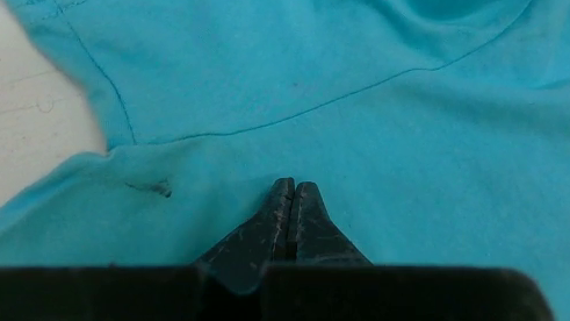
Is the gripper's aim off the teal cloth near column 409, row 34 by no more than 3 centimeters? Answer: No
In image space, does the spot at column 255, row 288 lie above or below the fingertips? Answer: Below
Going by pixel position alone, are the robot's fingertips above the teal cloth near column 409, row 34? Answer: No
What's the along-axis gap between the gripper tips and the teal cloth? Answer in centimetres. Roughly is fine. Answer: 6
